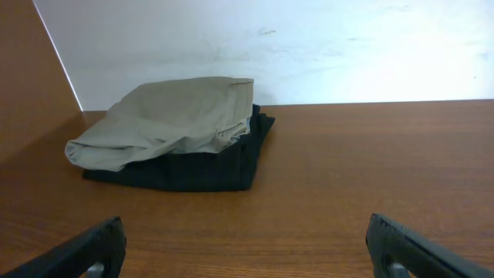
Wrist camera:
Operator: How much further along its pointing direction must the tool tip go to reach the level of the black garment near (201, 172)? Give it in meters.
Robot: 0.244 meters
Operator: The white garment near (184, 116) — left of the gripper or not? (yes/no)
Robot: yes
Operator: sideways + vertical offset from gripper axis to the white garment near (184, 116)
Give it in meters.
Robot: 0.119 meters to the left; 0.094 meters down
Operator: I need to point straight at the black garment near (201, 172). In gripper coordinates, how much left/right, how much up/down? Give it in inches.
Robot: 2.7 inches to the left; 5.3 inches down
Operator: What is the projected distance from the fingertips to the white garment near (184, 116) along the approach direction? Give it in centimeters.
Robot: 37.0 centimeters
